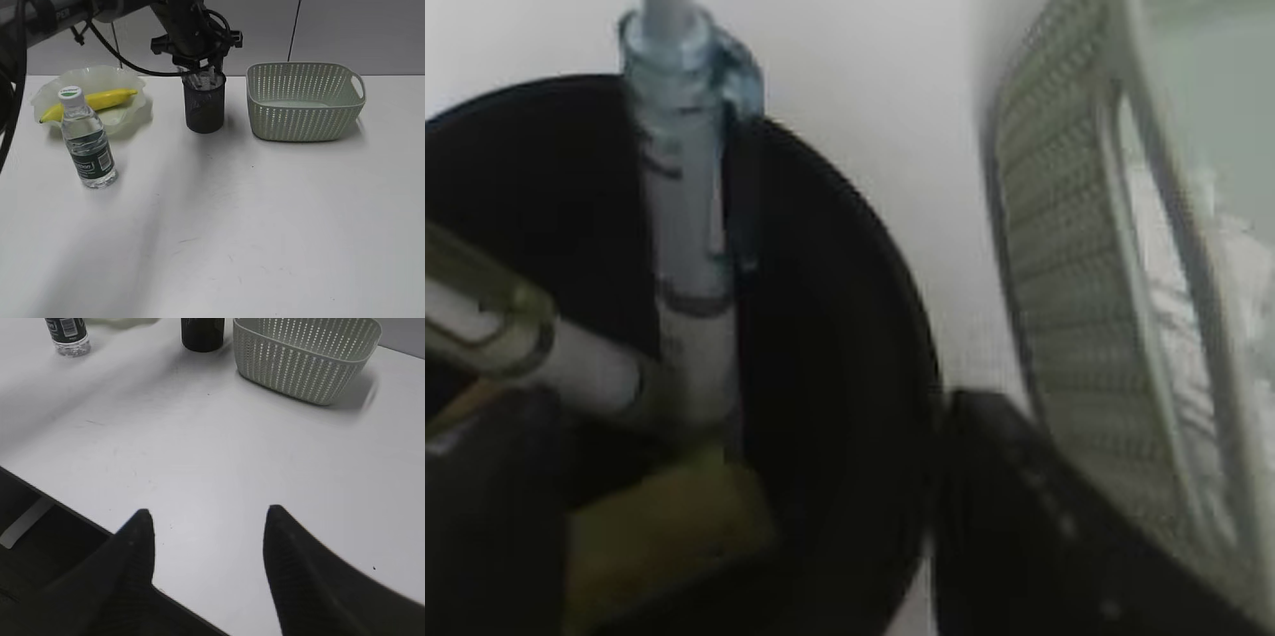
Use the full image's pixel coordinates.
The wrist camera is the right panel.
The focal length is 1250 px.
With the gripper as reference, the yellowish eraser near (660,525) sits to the left.
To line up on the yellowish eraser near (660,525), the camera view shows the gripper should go down.
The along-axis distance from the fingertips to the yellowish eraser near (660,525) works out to 55 mm.
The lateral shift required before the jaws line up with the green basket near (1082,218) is 56 mm right.
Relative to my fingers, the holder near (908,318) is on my right.
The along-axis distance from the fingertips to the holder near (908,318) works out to 42 mm.
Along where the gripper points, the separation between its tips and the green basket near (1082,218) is 90 mm.
